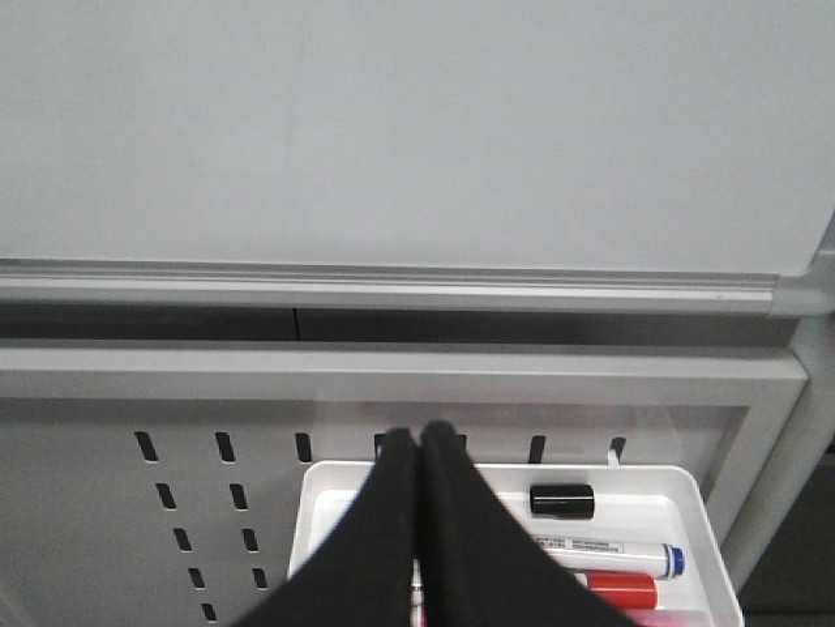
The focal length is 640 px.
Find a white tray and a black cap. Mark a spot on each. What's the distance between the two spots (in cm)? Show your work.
White tray: pixel (645, 503), depth ≈ 33.1 cm
Black cap: pixel (552, 499), depth ≈ 33.2 cm
Gap across the image ≈ 4.7 cm
Depth gap = 33.2 − 33.1 = 0.1 cm
Distance = √(gap across the image² + depth gap²) = √(4.7² + 0.1²) = 4.7 cm
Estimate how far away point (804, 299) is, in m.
0.256
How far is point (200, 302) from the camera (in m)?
0.258
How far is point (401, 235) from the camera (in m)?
0.243
